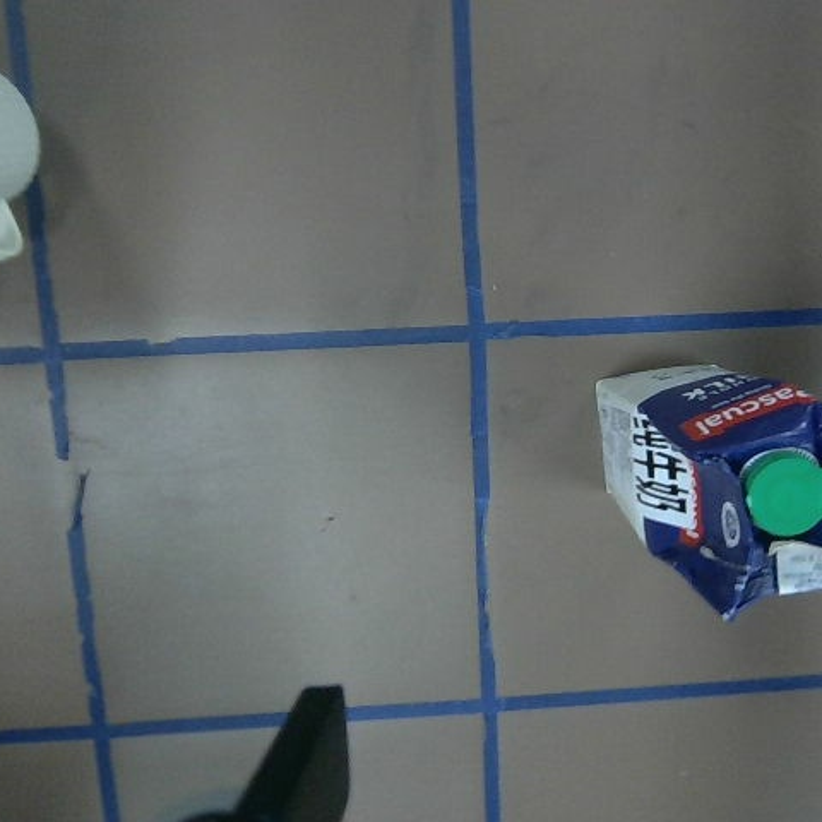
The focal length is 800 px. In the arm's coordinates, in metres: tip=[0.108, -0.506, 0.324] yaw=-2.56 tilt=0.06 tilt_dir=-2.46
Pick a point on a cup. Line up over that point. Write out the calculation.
Cup: pixel (4, 129)
Going straight down, the gripper lands at: (512, 450)
Gap right in the image ~ -0.253 m
Gap up in the image ~ 0.178 m
Image right, in the arm's axes = (cos(yaw), sin(yaw)) = (cos(-2.56), sin(-2.56)) = (-0.836, -0.549)
Image up, in the arm's axes = (-sin(yaw), cos(yaw)) = (0.549, -0.836)
Move = gap right * image right + gap up * image up = -0.253 * (-0.836, -0.549) + 0.178 * (0.549, -0.836) = (0.309, -0.010) m
Target = tip + move = (0.108, -0.506) + (0.309, -0.010) = (0.417, -0.516) m
Distance to move = sqrt(0.309**2 + (-0.010)**2) = 0.309 m
Already lined up (within 0.02 m)? 0.309 >= 0.02, so no
